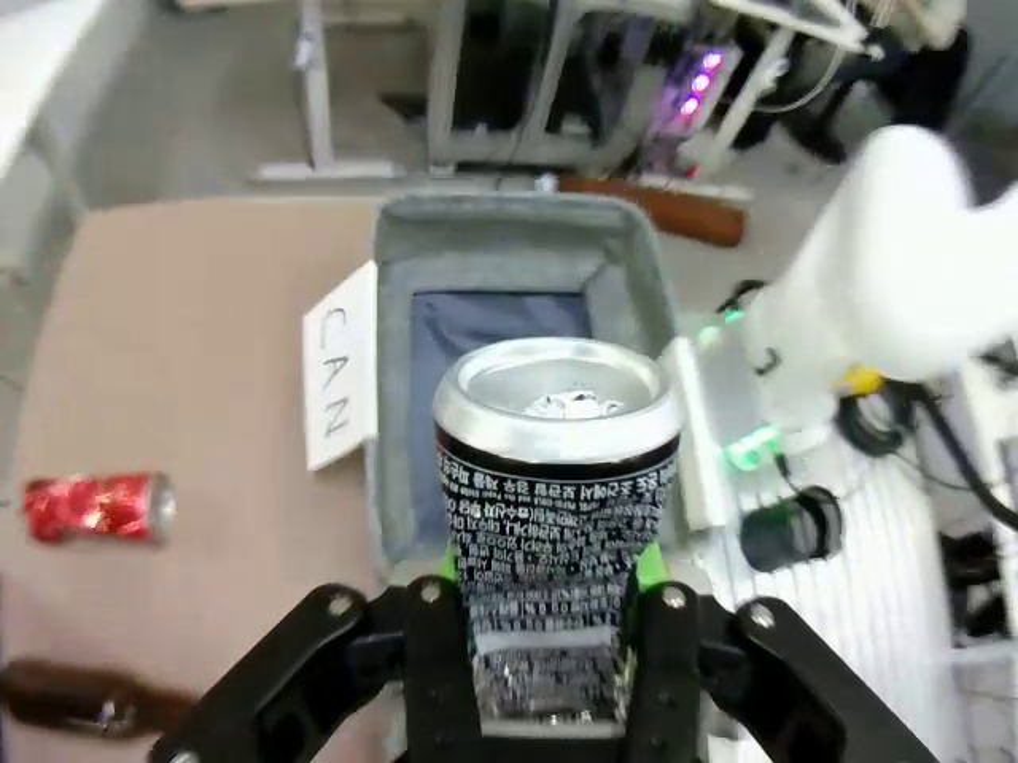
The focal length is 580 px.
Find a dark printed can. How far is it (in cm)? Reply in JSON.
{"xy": [557, 428], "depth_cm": 10.0}
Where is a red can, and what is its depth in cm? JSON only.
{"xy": [132, 507], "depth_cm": 34.3}
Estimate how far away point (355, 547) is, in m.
0.405
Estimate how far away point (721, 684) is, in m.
0.099
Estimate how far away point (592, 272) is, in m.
0.513
